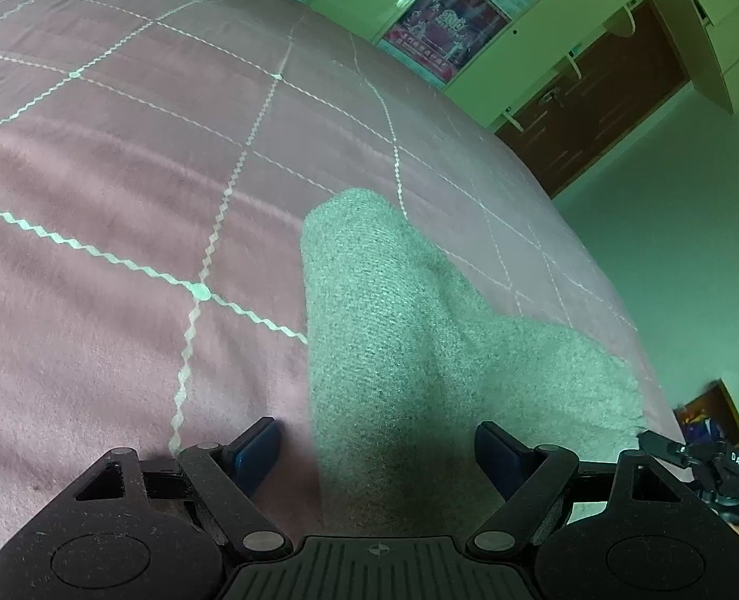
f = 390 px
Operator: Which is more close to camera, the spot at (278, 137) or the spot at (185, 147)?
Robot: The spot at (185, 147) is in front.
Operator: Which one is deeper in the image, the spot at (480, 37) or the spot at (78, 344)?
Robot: the spot at (480, 37)
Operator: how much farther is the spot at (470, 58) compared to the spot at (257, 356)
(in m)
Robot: The gap is 1.400 m.
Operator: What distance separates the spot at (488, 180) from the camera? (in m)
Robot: 0.620 m.
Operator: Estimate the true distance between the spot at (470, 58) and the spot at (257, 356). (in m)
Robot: It comes to 1.892 m.
